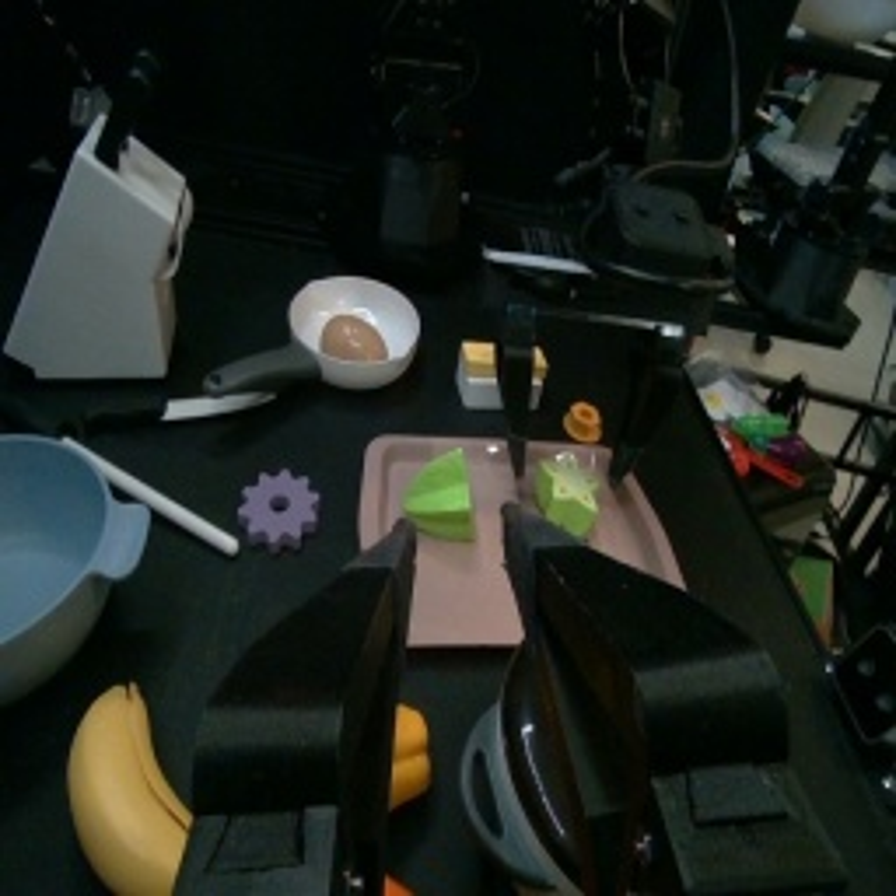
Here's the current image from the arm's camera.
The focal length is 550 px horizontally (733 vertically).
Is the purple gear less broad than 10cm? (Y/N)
Y
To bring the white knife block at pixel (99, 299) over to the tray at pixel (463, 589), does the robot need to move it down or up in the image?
down
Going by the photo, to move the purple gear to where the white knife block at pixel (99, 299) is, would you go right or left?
left
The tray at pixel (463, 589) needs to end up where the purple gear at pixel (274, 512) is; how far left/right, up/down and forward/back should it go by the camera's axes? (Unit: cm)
12.5cm left / 3.7cm up / 0.4cm forward
